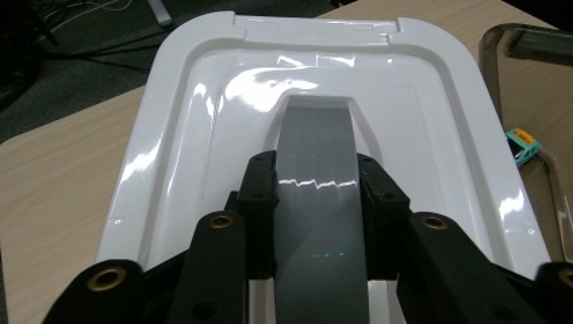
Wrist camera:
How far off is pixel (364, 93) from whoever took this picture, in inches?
5.6 inches
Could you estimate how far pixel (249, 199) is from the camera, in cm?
7.5 centimeters
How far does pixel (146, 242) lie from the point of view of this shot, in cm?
9.6 centimeters
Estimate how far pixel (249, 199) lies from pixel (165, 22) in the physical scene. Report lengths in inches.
69.8 inches
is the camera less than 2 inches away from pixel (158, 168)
No
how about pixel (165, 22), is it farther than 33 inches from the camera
Yes
